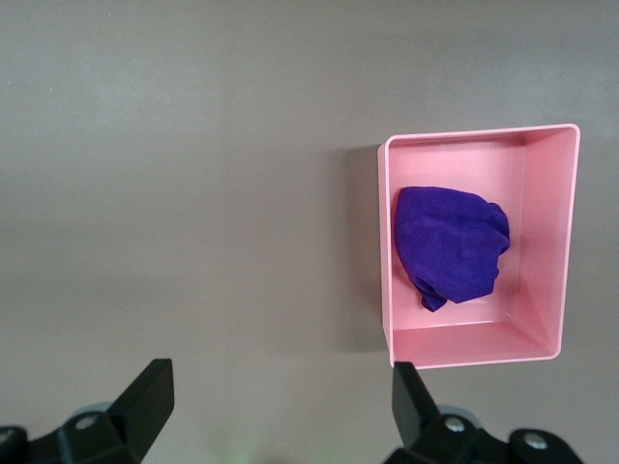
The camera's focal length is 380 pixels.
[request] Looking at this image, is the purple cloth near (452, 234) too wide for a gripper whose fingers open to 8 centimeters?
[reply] yes
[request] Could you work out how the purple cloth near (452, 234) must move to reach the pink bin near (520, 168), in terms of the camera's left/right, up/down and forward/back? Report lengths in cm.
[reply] right: 10.9 centimeters, up: 10.0 centimeters and forward: 0.8 centimeters
